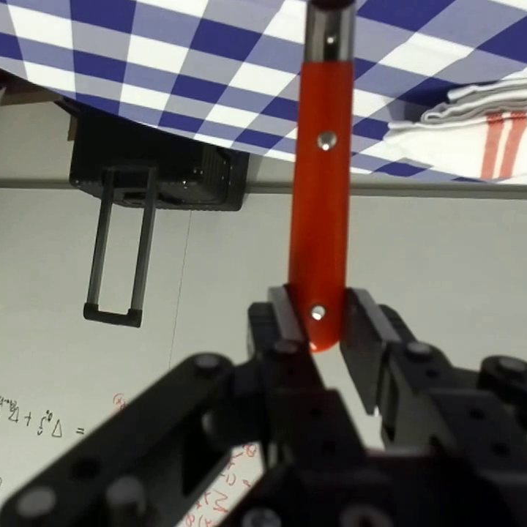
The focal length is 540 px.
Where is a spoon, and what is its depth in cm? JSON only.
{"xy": [320, 197], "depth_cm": 15.9}
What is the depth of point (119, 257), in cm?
160.9
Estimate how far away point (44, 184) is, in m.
1.813
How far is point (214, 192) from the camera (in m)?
1.284
